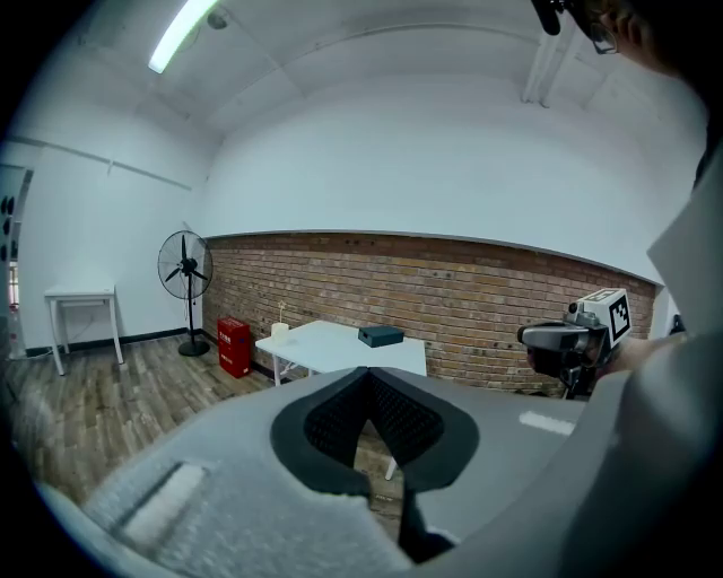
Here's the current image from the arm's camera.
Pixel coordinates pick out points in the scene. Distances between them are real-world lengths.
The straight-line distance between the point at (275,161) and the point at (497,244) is 1972 millimeters.
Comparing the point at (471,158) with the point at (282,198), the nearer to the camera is the point at (471,158).
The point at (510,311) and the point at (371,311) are 944 millimeters apart.
